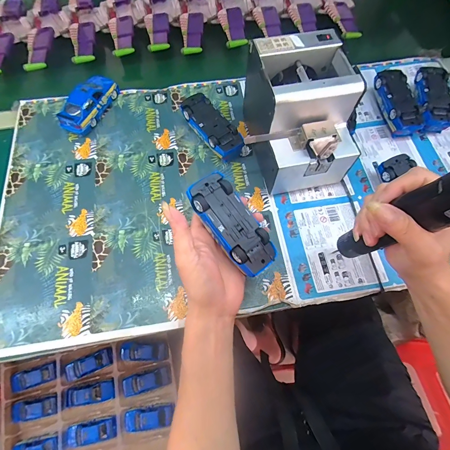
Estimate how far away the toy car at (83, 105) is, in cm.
49.3
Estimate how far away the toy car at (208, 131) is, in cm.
47.0
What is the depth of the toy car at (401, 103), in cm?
49.4
